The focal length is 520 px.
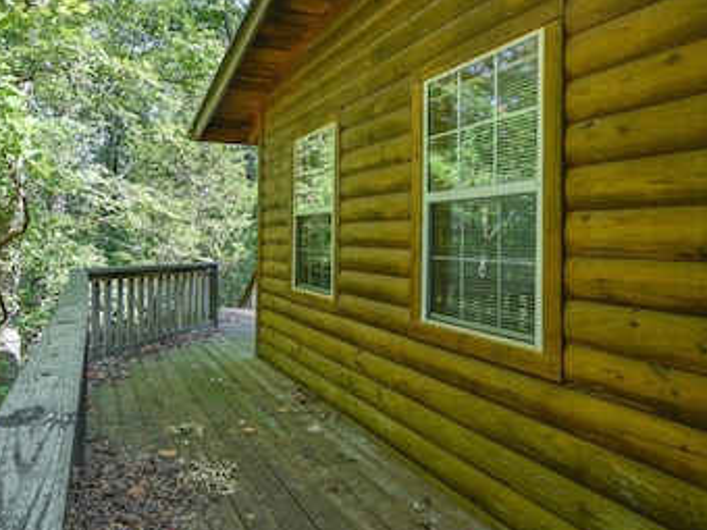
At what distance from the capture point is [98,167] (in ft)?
26.9

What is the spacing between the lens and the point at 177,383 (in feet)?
16.9

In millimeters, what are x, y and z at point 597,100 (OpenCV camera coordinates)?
(972, -699, 2402)

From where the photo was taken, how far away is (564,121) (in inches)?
101

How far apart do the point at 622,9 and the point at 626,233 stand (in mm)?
892

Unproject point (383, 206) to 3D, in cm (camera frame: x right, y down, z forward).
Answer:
(17, -44, 396)

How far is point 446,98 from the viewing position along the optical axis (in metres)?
3.33

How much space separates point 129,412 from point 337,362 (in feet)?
5.94

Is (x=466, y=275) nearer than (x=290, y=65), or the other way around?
(x=466, y=275)

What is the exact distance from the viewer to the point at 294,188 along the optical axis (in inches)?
222

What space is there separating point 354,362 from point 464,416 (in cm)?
130

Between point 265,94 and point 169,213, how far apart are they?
375 cm

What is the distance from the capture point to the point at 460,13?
315 centimetres

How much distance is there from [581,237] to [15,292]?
8.18 m

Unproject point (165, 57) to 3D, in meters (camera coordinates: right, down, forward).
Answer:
(-3.43, -3.79, 8.75)

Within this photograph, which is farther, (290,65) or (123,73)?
(123,73)

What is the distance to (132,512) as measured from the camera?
2.71 metres

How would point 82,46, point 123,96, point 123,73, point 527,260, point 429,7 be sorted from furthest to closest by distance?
1. point 123,96
2. point 123,73
3. point 82,46
4. point 429,7
5. point 527,260

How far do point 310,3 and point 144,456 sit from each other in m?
4.04

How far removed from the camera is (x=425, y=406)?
3.48 m

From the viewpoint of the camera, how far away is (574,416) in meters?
2.55

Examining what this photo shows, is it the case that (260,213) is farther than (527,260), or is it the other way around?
(260,213)

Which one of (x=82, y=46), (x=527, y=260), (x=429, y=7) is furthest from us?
(x=82, y=46)
